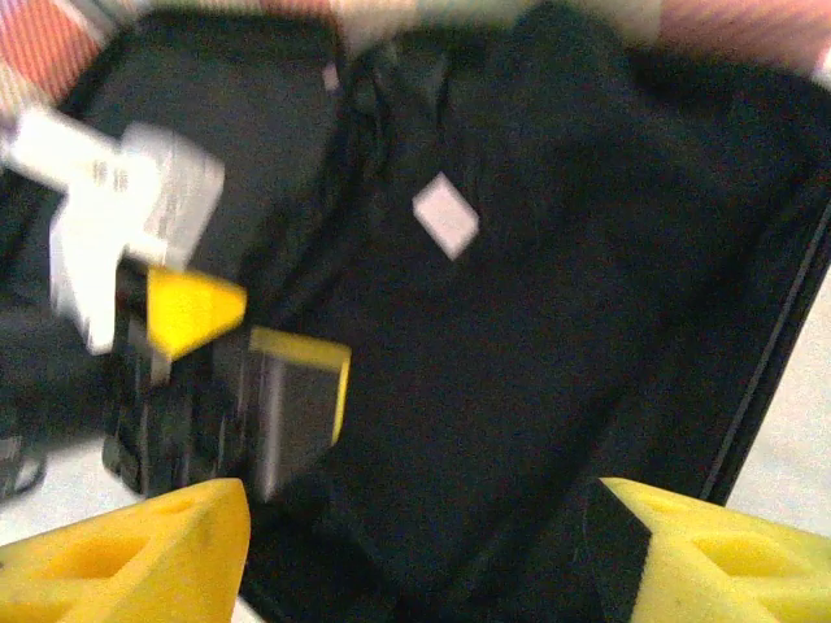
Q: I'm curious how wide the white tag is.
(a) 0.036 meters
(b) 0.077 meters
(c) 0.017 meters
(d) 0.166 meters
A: (a)
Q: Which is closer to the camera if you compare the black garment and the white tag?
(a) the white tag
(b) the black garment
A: (b)
